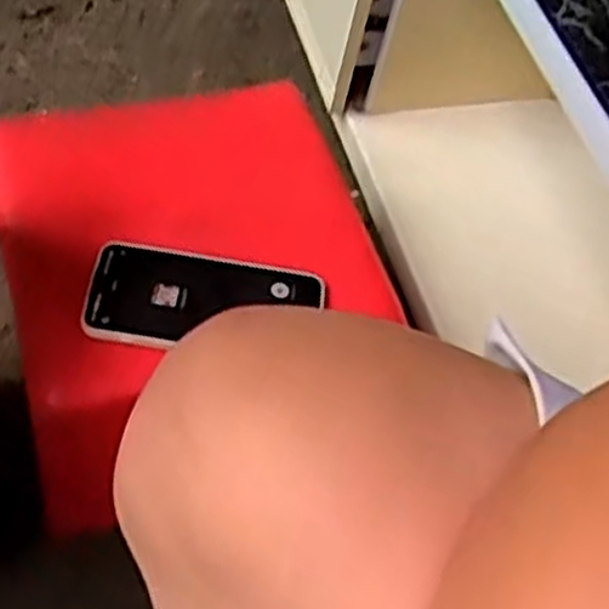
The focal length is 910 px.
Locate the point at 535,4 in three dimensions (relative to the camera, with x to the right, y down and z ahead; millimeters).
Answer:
(149, -194, 593)

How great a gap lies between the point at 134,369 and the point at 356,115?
19.21 inches

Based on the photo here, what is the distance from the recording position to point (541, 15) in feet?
1.928

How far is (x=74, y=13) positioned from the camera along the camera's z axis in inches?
47.05

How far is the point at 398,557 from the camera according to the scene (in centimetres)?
28.0

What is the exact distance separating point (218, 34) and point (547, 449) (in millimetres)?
1020

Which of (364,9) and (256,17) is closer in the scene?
(364,9)

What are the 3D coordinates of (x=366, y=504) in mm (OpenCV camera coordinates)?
(19, 61, 284)

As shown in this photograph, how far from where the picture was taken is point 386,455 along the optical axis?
28.8cm

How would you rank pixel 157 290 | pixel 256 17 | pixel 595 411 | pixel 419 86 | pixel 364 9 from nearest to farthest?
pixel 595 411 → pixel 157 290 → pixel 364 9 → pixel 419 86 → pixel 256 17

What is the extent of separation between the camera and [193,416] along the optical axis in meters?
0.297

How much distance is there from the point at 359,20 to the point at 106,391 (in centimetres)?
48.3

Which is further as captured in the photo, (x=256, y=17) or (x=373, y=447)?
(x=256, y=17)

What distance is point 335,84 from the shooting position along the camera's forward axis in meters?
0.973

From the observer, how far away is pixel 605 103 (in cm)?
54.9

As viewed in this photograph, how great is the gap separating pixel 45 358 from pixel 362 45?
0.512 meters

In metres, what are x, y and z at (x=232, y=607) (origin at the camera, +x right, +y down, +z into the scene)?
(-0.024, 0.100, 0.308)

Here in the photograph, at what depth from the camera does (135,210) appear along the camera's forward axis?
748 mm

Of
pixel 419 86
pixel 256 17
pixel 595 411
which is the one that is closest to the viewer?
pixel 595 411

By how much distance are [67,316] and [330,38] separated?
1.552 ft

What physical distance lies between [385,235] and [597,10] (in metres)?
0.377

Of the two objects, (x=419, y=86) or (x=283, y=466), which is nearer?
(x=283, y=466)

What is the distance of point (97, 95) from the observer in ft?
3.772
